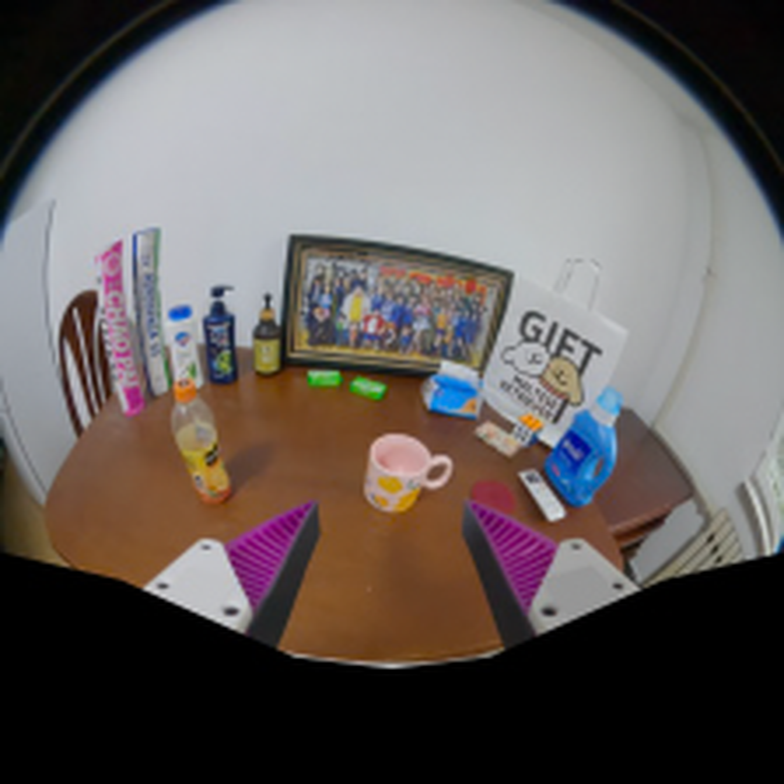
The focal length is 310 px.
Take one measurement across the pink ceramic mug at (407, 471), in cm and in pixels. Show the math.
Real size: about 11.8 cm
Edge pixels: (407, 439), (407, 509)
Size in pixels = 509 - 439 = 70 px
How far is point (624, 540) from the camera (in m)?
0.61
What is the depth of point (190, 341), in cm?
57.5
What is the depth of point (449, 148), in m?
0.63
